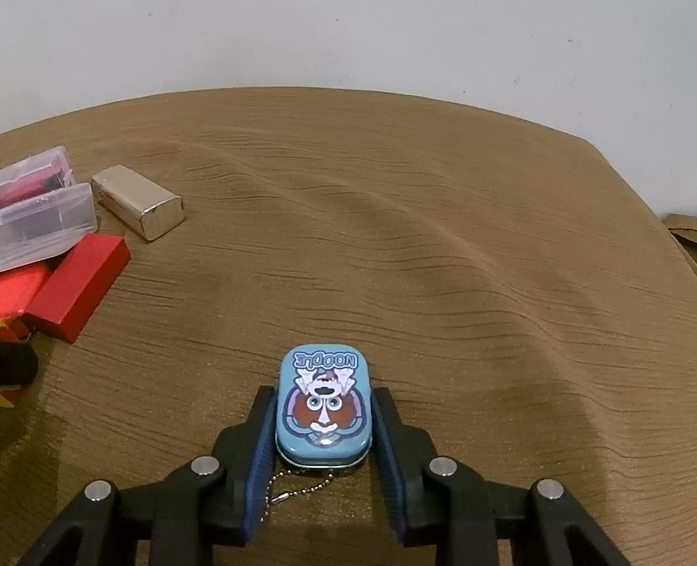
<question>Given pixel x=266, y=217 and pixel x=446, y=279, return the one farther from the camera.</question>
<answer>Pixel x=266, y=217.</answer>
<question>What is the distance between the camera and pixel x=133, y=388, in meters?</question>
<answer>~0.128 m.</answer>
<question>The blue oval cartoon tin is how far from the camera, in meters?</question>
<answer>~0.111 m.</answer>
